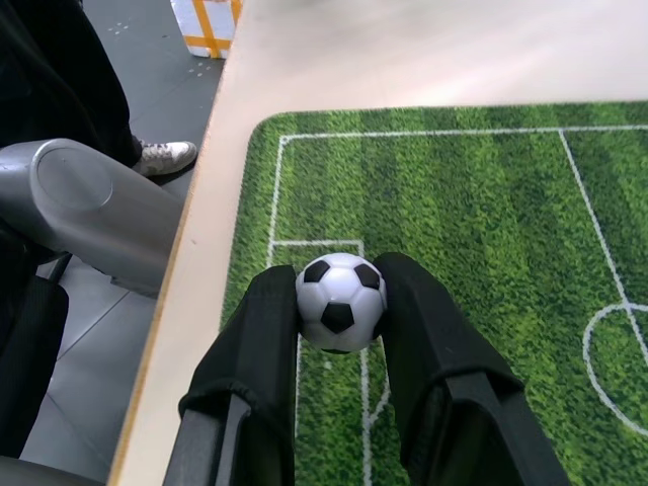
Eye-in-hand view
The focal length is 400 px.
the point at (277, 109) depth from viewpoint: 6.8 in
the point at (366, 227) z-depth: 5.5 in
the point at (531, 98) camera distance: 6.5 in
